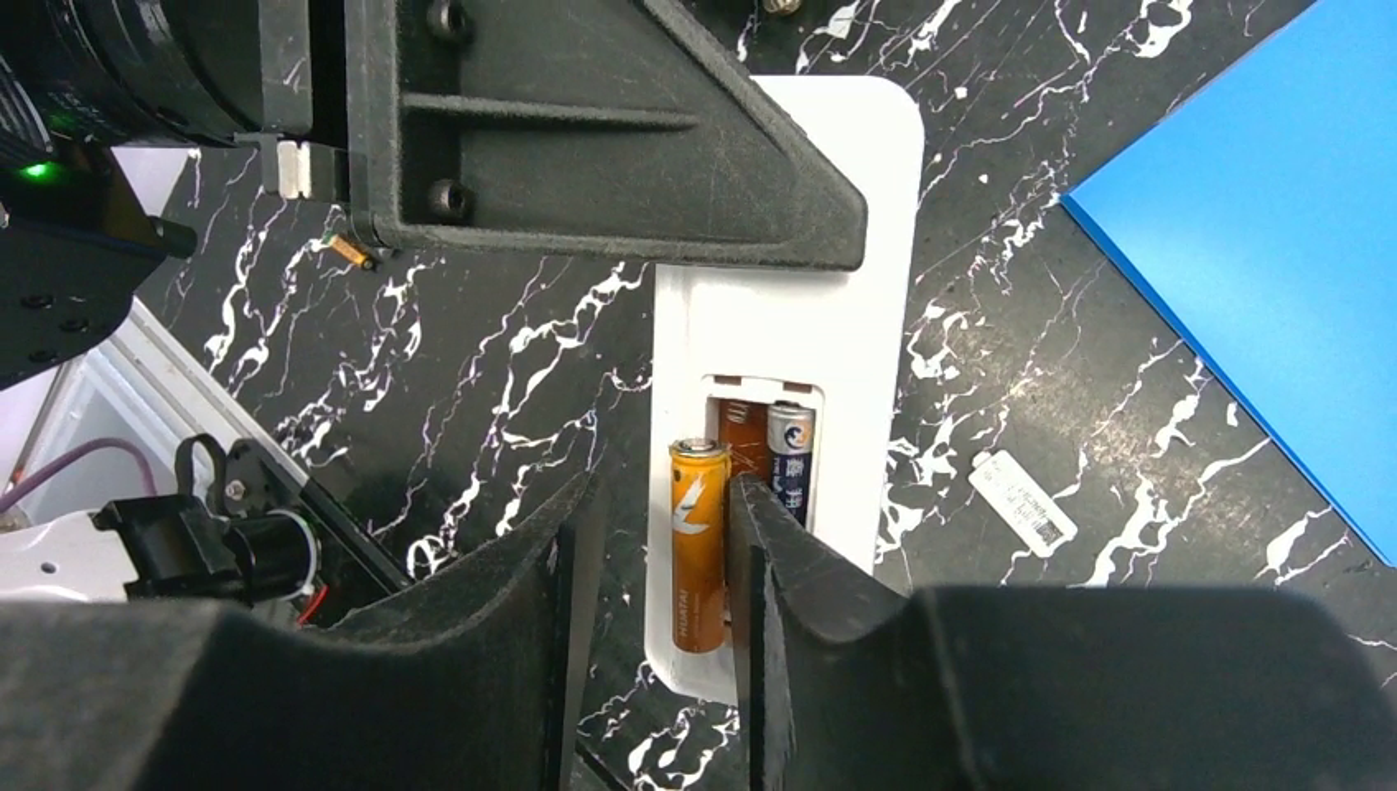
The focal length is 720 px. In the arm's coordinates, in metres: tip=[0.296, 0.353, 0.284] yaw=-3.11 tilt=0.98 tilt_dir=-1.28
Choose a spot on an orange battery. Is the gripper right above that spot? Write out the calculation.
Orange battery: pixel (700, 460)
Where the gripper would land: (662, 487)
Offset right in the image ≈ 0.011 m
Offset up in the image ≈ 0.006 m
Image right, in the arm's axes = (cos(yaw), sin(yaw)) = (cos(-3.11), sin(-3.11)) = (-1.000, -0.032)
Image up, in the arm's axes = (-sin(yaw), cos(yaw)) = (0.032, -1.000)
Move = offset right × image right + offset up × image up = 0.011 × (-1.000, -0.032) + 0.006 × (0.032, -1.000) = (-0.011, -0.006) m
Goal = tip + move = (0.296, 0.353) + (-0.011, -0.006) = (0.285, 0.347) m
Length of the move = √((-0.011)² + (-0.006)²) = 0.013 m
Lined up (within 0.02 m)? 0.013 < 0.02, so yes
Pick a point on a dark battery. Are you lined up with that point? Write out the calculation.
Dark battery: pixel (788, 419)
Where the gripper would land: (662, 487)
Offset right in the image ≈ 0.028 m
Offset up in the image ≈ 0.013 m
Image right, in the arm's axes = (cos(yaw), sin(yaw)) = (cos(-3.11), sin(-3.11)) = (-1.000, -0.032)
Image up, in the arm's axes = (-sin(yaw), cos(yaw)) = (0.032, -1.000)
Move = offset right × image right + offset up × image up = 0.028 × (-1.000, -0.032) + 0.013 × (0.032, -1.000) = (-0.028, -0.014) m
Goal = tip + move = (0.296, 0.353) + (-0.028, -0.014) = (0.268, 0.339) m
Length of the move = √((-0.028)² + (-0.014)²) = 0.031 m
Lined up (within 0.02 m)? 0.031 ≥ 0.02, so no
